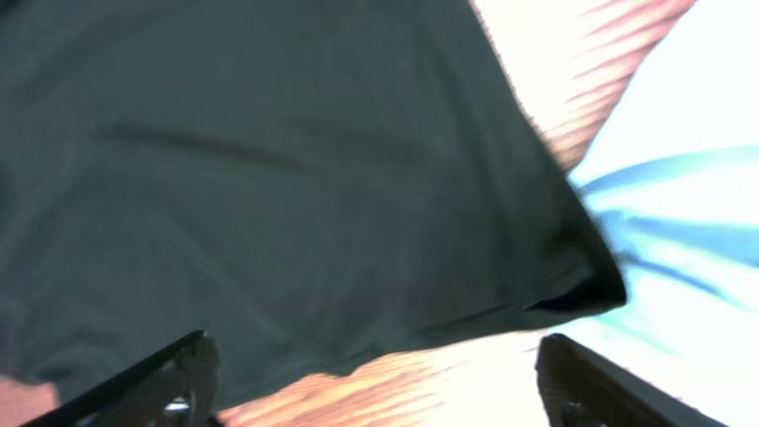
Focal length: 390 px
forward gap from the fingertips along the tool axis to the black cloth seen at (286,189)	0.177 meters
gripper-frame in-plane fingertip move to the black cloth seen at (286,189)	left: 0.063 meters, then down: 0.025 meters
